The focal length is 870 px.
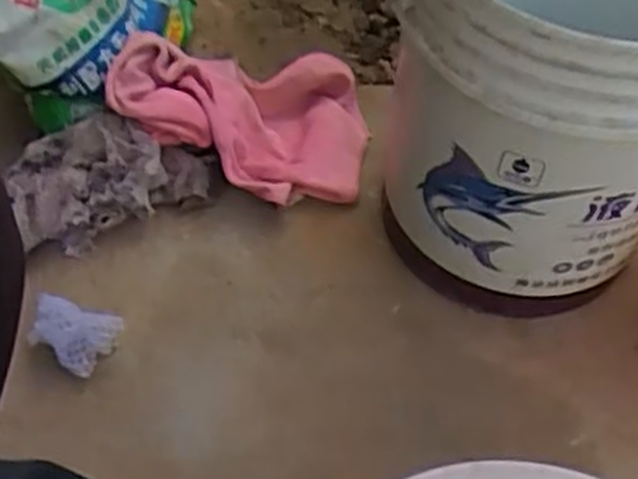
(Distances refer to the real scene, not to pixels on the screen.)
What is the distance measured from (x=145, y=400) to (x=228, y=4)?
0.648 metres

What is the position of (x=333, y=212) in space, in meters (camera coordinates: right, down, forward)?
(0.015, -0.030, 0.961)

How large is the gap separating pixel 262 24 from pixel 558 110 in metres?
0.666

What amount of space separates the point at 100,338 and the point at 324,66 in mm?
429

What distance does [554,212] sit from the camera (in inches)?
28.93

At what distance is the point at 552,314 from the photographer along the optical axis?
2.895 ft

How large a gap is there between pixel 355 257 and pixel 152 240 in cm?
21.7

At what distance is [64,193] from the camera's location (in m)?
0.901

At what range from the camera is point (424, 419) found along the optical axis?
0.811m

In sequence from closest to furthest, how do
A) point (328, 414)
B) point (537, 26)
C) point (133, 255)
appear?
point (537, 26) → point (328, 414) → point (133, 255)

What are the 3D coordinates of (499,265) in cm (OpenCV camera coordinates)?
(16.8, 2.4, 82.0)

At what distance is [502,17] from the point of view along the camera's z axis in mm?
602

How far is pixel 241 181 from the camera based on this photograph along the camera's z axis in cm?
96.1

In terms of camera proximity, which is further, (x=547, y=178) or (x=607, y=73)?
(x=547, y=178)

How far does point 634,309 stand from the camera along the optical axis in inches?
34.79

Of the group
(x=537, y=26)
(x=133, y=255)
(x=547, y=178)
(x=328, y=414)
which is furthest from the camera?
(x=133, y=255)

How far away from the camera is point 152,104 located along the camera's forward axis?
932 millimetres

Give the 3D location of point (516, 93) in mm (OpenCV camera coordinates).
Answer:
(146, -108, 652)

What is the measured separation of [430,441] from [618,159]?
0.306 metres

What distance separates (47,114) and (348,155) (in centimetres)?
34.9

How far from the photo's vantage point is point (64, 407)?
2.613 ft

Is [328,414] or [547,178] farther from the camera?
[328,414]
